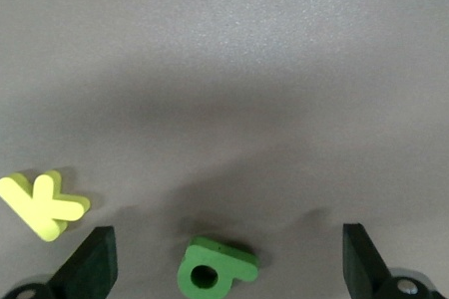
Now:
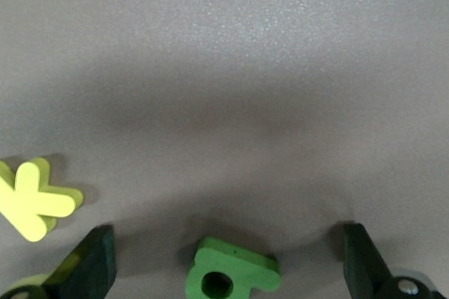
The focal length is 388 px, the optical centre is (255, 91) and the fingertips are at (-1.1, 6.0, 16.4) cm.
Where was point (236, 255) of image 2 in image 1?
[220, 251]
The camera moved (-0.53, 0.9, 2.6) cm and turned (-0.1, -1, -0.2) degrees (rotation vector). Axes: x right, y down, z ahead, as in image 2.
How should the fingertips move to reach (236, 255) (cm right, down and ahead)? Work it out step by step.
Match in image 1: (220, 251)
Lens distortion: small
Without the rotation = (220, 251) rotated by (0.1, 1, 0.2) degrees = (226, 250)
Parallax in x = 226 - 236 = -10 px
Pixels from centre = 226 - 255 = -29 px
Depth = (focal length * move right - pixels from centre * move ahead) / parallax = (388 * (-0.53) - (-29) * 2.6) / (-10) = (-205.64 - (-75.4)) / (-10) = -130.24 / (-10) = 13.0 cm
Right of the camera = (x - centre x) * depth / focal length = (236 - 255) * 13.0 / 388 = -0.6 cm
Down from the camera = (y - centre y) * depth / focal length = (255 - 91) * 13.0 / 388 = 5.5 cm
Offset = (right, down, depth) - fingertips = (-0.6, 5.5, 13.0) - (-1.1, 6.0, 16.4) = (0.5, -0.5, -3.4) cm
If I closed now, would that point be between the fingertips? maybe
